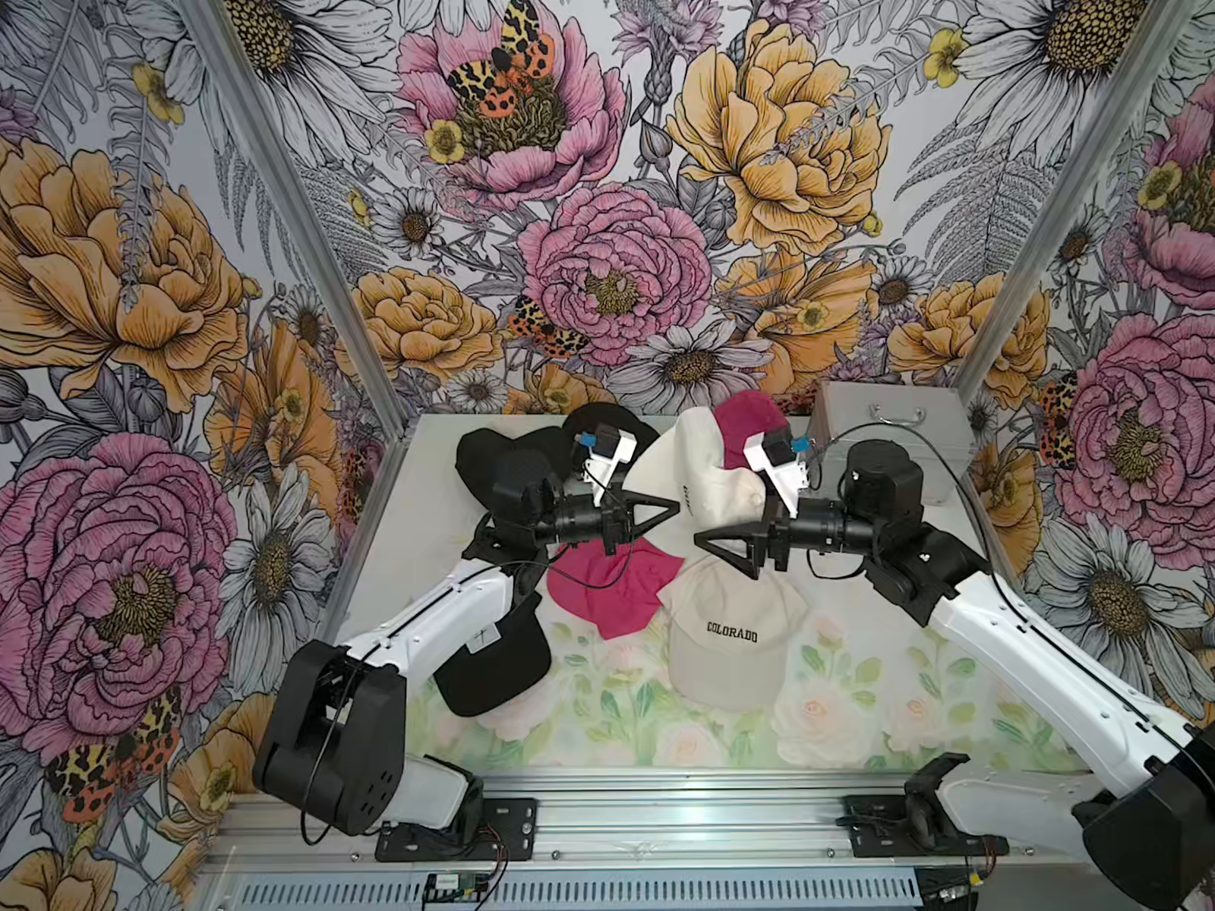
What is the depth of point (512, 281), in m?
1.021
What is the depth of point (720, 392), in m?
1.228
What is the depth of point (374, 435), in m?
1.201
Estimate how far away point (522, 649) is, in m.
0.904
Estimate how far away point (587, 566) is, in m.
0.991
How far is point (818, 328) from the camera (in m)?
1.109
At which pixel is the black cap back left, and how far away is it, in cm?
(477, 454), 112.3 cm
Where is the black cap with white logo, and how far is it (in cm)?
(503, 660), 88.6 cm
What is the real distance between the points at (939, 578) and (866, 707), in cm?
41.6
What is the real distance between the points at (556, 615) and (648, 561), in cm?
17.7
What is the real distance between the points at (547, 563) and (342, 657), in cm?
25.3
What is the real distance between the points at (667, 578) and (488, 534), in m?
0.356
